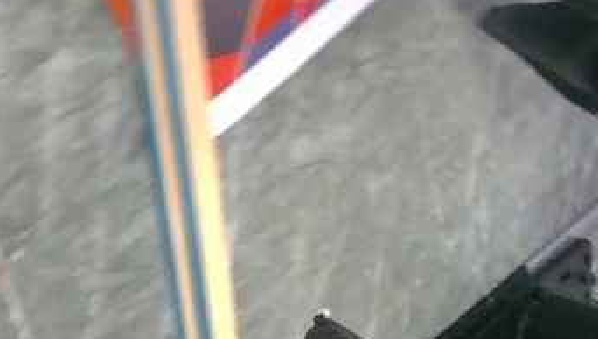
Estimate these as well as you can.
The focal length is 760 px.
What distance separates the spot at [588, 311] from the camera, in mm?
579 mm

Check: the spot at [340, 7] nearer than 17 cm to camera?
No

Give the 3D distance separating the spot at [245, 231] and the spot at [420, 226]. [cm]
15.4 cm

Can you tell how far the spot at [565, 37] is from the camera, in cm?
47.4 cm

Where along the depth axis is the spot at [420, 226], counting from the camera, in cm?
50.5 cm

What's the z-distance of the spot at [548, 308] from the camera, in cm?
59.0 cm

